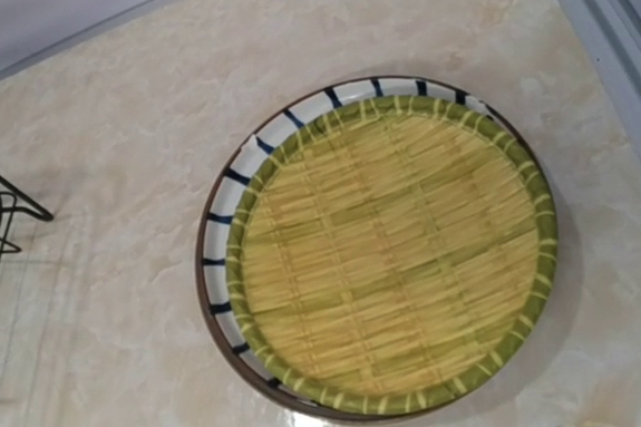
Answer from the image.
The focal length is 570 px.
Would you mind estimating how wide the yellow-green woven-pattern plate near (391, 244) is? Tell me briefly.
The yellow-green woven-pattern plate near (391, 244) is approximately 6.9 inches in width.
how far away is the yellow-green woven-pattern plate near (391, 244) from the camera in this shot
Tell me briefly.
The camera is separated from the yellow-green woven-pattern plate near (391, 244) by 11.9 inches.
